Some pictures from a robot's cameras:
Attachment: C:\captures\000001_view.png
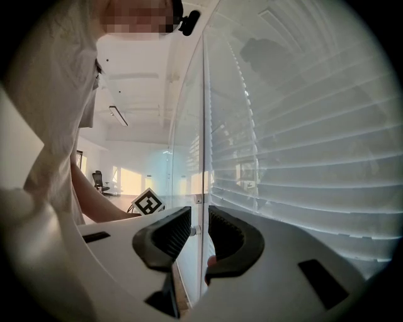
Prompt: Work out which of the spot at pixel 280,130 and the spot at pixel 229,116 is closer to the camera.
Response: the spot at pixel 280,130

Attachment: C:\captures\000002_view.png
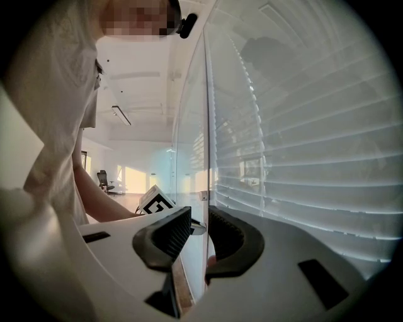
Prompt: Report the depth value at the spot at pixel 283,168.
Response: 9.9cm

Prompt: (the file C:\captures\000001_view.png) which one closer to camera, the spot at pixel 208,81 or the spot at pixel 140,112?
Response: the spot at pixel 208,81

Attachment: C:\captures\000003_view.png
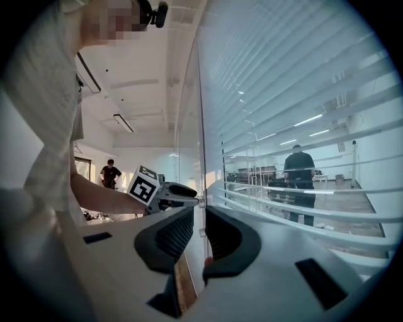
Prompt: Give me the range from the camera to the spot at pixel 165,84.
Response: 194.5cm

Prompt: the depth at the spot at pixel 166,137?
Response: 448.7cm

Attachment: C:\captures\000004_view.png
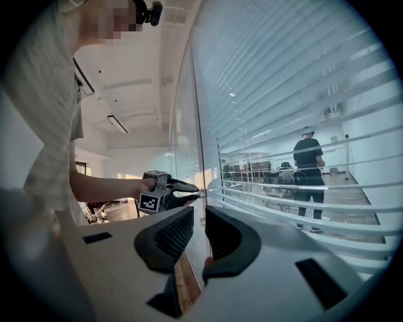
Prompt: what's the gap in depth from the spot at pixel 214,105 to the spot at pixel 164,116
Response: 324.2cm

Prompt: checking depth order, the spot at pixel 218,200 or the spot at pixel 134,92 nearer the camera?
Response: the spot at pixel 218,200

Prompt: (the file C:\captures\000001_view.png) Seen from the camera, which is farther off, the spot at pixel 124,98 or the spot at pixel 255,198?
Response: the spot at pixel 124,98

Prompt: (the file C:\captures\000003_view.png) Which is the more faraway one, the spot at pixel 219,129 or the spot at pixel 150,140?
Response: the spot at pixel 150,140

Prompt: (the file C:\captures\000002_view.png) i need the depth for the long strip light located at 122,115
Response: 227.4cm

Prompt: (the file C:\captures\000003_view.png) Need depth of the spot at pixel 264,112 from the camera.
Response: 13.8cm

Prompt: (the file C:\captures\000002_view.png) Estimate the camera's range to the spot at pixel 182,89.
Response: 125.9cm

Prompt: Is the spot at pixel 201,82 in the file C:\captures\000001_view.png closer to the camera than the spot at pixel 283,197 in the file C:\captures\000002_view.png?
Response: nope

